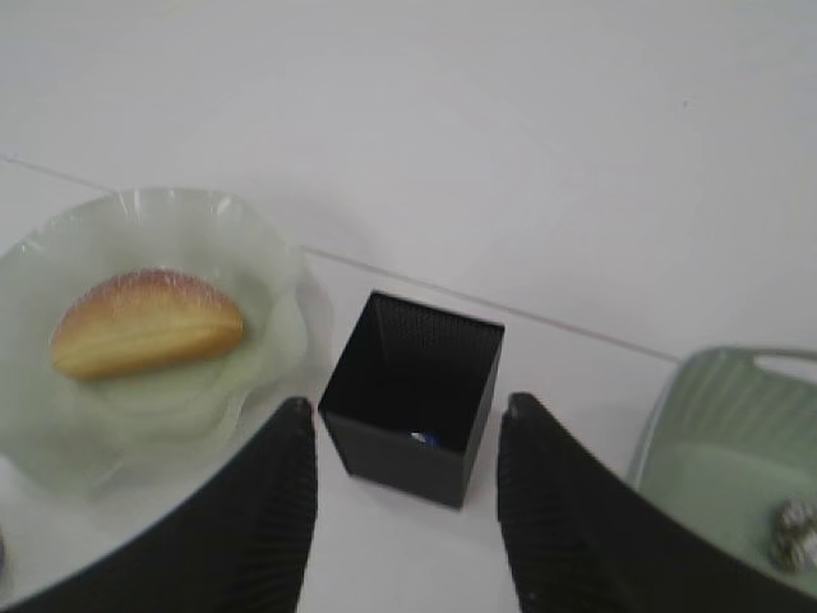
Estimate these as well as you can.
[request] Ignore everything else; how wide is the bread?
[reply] 6.0 centimetres
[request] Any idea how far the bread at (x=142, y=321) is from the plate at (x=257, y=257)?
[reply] 8.9 centimetres
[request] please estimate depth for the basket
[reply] 36.3 centimetres
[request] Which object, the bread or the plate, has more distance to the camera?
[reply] the plate
